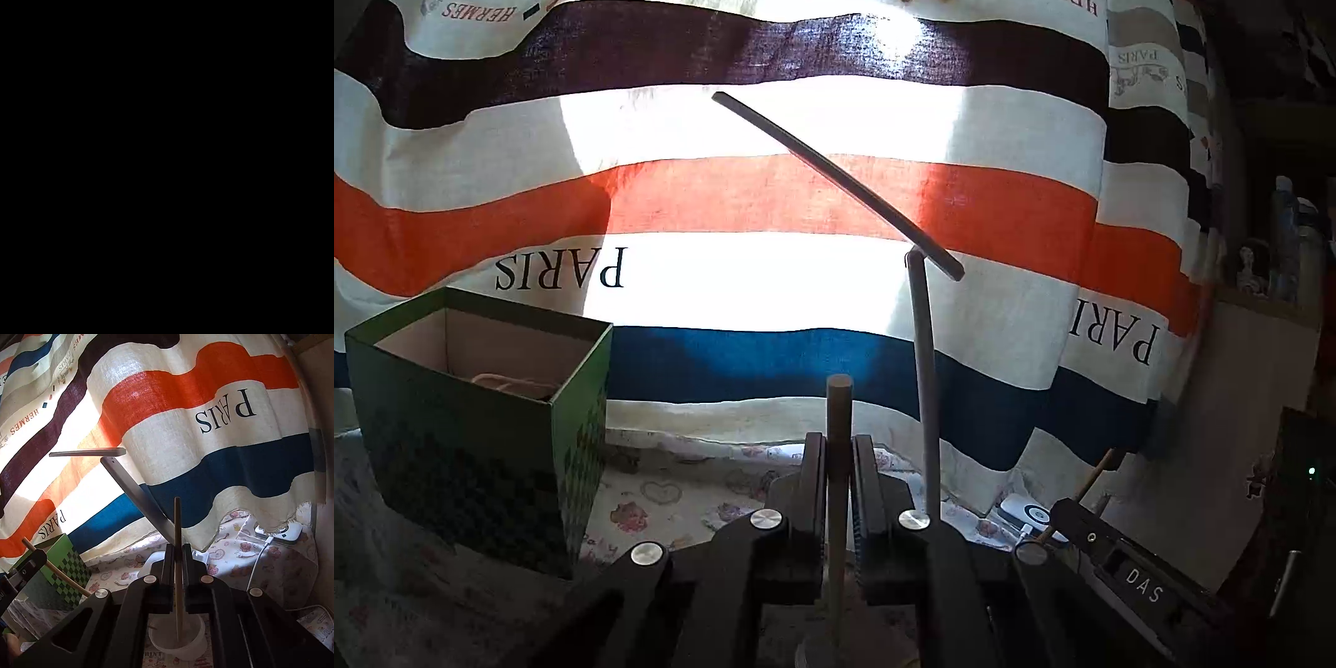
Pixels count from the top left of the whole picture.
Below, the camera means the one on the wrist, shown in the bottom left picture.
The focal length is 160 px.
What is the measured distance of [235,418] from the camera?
0.493 feet

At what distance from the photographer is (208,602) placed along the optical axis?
0.203ft

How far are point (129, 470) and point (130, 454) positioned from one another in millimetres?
41

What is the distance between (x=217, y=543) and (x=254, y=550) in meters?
0.087

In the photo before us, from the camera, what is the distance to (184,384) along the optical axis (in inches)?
7.50

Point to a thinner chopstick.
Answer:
[177,529]

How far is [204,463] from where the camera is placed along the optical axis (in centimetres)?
21.8

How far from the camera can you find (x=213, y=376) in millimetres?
144

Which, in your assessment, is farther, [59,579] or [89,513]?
[89,513]

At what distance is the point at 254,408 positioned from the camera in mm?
131

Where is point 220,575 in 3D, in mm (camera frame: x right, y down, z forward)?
(91, 128, 237)

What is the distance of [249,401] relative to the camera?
12.9 cm

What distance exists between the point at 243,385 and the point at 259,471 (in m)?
0.102

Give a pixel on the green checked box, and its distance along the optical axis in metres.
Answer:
(73, 565), 0.301 metres

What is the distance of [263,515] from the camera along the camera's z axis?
0.176 meters

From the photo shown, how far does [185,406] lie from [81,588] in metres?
0.283

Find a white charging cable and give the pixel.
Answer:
(267,542)

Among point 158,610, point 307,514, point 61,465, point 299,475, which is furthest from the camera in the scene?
point 61,465

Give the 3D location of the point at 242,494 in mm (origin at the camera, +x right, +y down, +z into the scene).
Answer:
(122, -12, 237)

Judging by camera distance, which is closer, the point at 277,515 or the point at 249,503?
the point at 277,515
